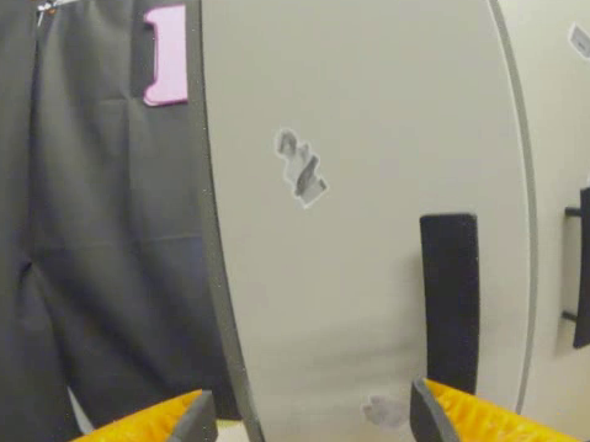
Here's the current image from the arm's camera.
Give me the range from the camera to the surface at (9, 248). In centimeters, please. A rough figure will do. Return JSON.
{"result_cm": 78}

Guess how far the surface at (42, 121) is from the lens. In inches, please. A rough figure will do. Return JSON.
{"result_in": 35}

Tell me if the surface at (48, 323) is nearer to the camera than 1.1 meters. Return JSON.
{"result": true}

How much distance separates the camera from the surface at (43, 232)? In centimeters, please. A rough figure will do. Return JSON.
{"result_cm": 87}

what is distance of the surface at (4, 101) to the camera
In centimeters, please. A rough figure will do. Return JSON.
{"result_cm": 81}

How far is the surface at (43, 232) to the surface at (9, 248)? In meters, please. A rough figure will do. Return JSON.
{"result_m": 0.11}

